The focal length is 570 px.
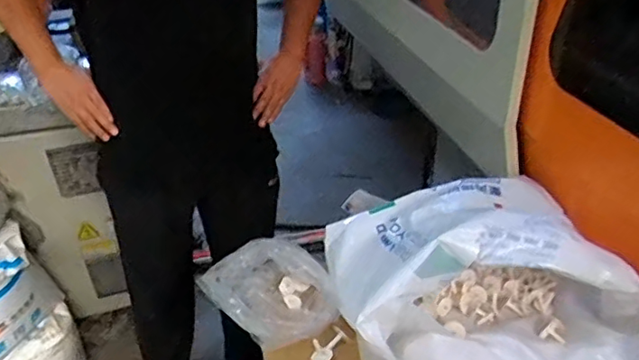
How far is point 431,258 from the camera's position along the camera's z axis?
2.493 ft

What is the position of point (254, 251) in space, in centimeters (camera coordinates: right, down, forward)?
(-10.6, 11.7, 92.3)

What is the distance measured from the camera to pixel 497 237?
77.1 centimetres

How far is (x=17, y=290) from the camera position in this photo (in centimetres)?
137.5

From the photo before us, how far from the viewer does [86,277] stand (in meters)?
1.64

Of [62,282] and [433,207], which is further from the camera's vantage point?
[62,282]

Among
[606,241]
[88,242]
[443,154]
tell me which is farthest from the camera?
[443,154]

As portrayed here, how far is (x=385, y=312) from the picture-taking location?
833 millimetres

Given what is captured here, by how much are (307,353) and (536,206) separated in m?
0.45

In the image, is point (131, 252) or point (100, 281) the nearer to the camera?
point (131, 252)

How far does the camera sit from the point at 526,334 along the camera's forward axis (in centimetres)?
90.1

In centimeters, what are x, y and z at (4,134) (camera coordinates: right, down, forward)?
(-76.2, -10.8, 140.0)

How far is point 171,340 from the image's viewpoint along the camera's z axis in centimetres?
154.2

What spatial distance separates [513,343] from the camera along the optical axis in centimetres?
86.2

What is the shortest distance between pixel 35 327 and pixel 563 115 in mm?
1297

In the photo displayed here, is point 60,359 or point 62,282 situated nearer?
point 60,359

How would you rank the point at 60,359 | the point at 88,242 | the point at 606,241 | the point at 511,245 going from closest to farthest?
the point at 511,245, the point at 606,241, the point at 60,359, the point at 88,242

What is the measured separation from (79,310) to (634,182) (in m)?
1.49

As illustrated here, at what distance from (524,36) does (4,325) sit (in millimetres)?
1300

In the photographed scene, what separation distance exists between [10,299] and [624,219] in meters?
1.31

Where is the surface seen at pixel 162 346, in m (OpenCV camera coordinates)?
(-0.427, 0.455, 1.537)

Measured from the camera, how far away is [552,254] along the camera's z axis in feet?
2.45

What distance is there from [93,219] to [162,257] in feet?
0.78
